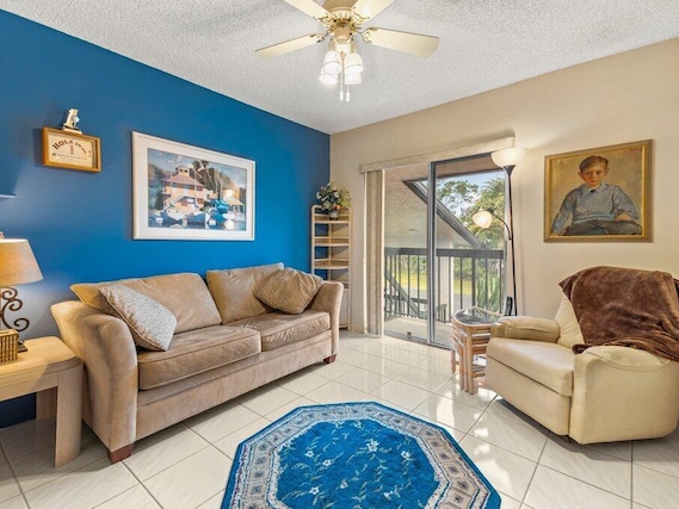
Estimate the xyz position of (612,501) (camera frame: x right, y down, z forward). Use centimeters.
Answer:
(122, 110, 149)

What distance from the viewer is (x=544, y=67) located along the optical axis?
269cm

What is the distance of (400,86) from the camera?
3.00 m

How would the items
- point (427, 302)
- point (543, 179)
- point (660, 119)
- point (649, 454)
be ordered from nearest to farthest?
point (649, 454) < point (660, 119) < point (543, 179) < point (427, 302)

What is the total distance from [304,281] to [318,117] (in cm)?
194

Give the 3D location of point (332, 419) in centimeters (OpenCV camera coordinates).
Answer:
(-5, 107, 215)

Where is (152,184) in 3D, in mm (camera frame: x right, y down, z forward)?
(-1525, -573, 2678)

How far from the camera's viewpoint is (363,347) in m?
3.61

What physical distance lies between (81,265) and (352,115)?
2.90 metres

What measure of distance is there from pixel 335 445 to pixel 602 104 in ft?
10.1

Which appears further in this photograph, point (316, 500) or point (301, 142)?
point (301, 142)

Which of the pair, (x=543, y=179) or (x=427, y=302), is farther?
(x=427, y=302)

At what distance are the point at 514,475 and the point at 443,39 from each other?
8.76 feet

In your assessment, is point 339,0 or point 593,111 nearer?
point 339,0

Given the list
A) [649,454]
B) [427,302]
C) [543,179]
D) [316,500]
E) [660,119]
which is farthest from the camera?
[427,302]

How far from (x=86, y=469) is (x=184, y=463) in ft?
1.56

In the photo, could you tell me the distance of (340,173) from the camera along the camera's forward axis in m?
4.31

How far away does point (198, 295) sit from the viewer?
2.69 m

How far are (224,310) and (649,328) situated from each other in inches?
116

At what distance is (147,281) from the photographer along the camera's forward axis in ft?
8.19

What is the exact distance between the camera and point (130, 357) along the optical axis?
1721 millimetres

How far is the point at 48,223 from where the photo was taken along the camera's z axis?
7.15 feet

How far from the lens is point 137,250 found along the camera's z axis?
8.67 ft
